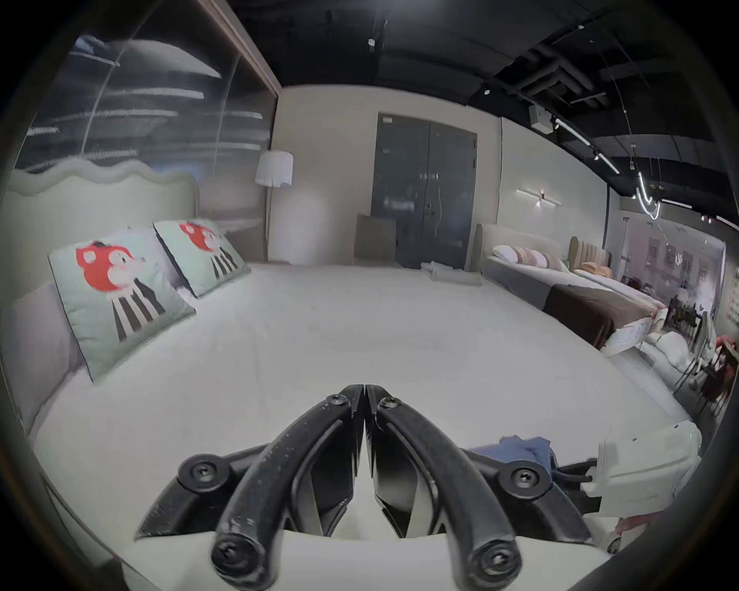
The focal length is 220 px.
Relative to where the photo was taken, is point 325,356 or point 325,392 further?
point 325,356

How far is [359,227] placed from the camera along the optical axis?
1924 millimetres

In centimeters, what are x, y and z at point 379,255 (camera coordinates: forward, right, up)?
(196.1, 8.6, 36.3)

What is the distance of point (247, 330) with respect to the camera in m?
0.53

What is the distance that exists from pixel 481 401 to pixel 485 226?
299.3 centimetres

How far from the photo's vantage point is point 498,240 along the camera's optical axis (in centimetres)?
269.4

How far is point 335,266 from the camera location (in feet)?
4.22

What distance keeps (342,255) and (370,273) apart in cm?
172.1

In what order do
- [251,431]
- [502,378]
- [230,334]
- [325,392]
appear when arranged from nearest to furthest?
1. [251,431]
2. [325,392]
3. [502,378]
4. [230,334]

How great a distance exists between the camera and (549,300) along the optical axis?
154.2cm

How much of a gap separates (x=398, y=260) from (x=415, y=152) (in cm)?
151.7

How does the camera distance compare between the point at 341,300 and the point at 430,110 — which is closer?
the point at 341,300

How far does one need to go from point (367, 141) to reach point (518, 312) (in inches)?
104.89

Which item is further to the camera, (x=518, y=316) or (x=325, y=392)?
(x=518, y=316)

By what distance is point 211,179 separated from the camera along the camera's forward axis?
1.28 m

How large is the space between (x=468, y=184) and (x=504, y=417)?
317.0 cm

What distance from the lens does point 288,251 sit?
2685 mm

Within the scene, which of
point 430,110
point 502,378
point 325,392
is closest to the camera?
point 325,392

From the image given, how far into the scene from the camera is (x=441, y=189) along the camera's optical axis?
8.718 ft

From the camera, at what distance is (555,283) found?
5.023 feet

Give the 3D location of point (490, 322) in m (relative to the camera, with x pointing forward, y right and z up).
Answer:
(0.683, 0.417, -0.093)

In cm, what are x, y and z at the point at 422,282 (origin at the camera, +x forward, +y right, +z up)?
(109.5, 26.4, 6.7)

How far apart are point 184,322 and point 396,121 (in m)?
3.11
